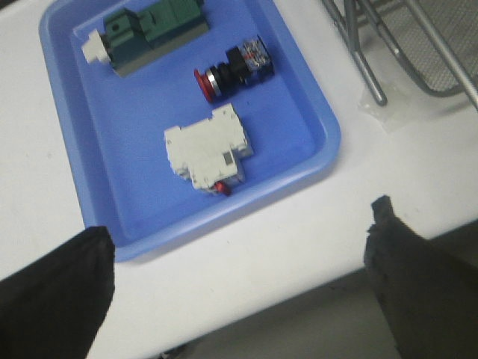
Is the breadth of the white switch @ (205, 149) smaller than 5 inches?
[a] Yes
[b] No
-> [a] Yes
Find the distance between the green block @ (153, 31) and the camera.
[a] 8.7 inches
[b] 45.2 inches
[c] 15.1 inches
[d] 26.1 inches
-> [c] 15.1 inches
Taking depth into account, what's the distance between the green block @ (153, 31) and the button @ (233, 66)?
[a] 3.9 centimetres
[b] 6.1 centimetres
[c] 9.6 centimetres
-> [c] 9.6 centimetres
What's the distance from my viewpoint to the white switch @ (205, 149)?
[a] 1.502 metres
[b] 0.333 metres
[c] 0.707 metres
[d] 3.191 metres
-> [b] 0.333 metres
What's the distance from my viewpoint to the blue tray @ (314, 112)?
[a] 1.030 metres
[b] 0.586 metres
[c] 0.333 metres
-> [c] 0.333 metres
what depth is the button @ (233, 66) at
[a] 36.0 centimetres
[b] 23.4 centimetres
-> [a] 36.0 centimetres
